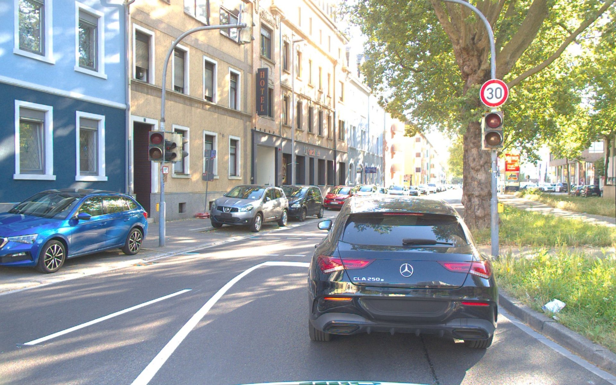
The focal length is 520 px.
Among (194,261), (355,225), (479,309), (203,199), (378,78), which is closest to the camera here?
(479,309)

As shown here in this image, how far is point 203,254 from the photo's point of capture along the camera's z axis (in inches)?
494

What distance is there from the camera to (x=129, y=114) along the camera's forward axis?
1873cm

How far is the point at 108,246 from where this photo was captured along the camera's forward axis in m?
11.7

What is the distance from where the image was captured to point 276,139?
31.8 m

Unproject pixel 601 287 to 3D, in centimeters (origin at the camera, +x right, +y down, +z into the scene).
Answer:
(345, 111, 619)

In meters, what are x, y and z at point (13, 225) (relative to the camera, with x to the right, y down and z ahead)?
(-5.68, 0.65, 9.82)

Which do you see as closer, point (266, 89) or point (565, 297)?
point (565, 297)

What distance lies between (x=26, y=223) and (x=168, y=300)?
14.9 ft

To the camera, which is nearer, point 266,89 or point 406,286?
point 406,286

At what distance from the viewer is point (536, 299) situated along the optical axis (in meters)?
6.80

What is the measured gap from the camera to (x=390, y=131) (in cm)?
7292

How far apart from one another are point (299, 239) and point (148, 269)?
594 cm

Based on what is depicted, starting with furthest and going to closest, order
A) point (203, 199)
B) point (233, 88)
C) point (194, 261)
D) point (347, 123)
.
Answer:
1. point (347, 123)
2. point (233, 88)
3. point (203, 199)
4. point (194, 261)

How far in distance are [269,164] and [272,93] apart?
4130 millimetres

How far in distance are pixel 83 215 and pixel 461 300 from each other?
8849 mm

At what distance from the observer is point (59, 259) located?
33.5 ft

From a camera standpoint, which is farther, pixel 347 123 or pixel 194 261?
pixel 347 123

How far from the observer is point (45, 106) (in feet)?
50.1

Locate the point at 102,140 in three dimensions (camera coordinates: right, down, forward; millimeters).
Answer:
(-7165, -1600, 17646)

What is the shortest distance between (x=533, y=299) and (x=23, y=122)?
1431 centimetres

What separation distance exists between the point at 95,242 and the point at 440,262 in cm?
900

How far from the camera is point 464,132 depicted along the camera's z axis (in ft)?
49.2
